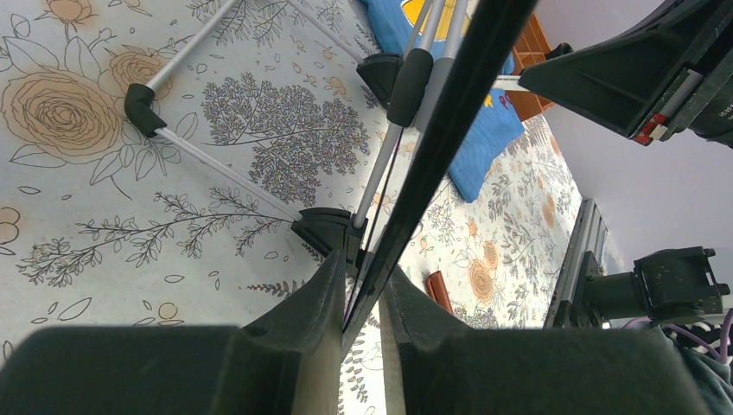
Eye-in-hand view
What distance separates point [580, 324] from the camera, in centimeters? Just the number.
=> 47.3
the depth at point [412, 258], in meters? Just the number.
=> 0.290
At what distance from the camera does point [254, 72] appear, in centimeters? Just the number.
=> 23.4
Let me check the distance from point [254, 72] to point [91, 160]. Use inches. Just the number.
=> 4.4
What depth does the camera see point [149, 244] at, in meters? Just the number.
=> 0.162
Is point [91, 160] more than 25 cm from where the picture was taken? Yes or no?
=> No.
